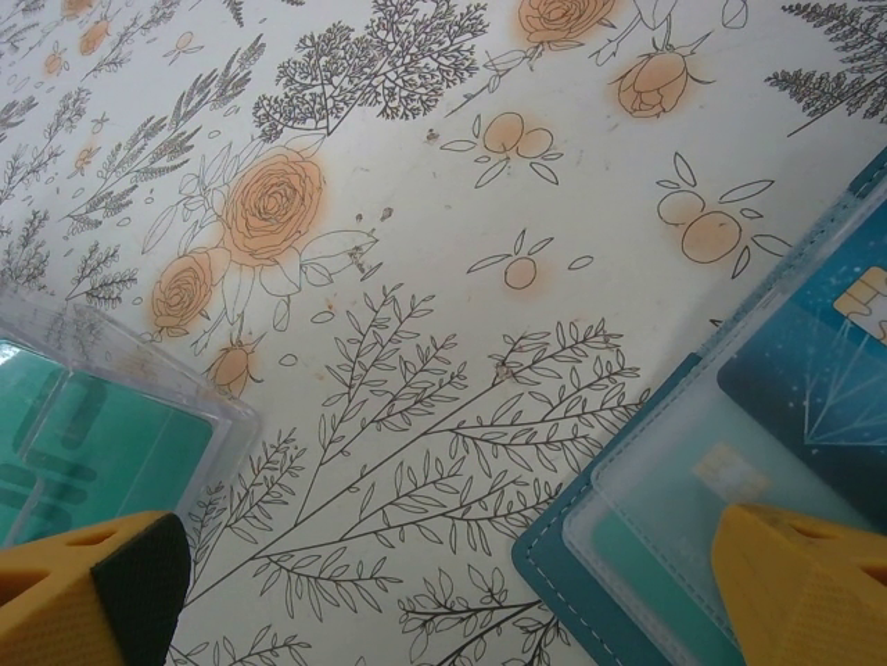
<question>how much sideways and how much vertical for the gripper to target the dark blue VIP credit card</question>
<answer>6.5 centimeters to the right; 2.3 centimeters up</answer>
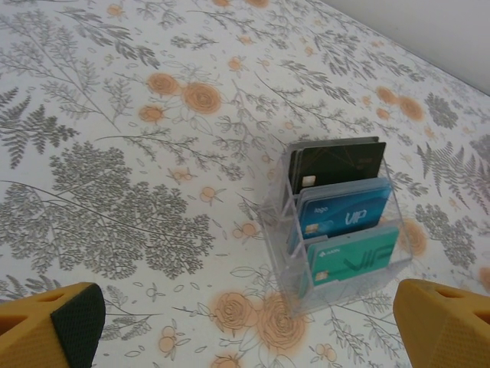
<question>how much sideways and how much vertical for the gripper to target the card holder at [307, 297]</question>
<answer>4.5 centimeters to the right; 9.7 centimeters down</answer>
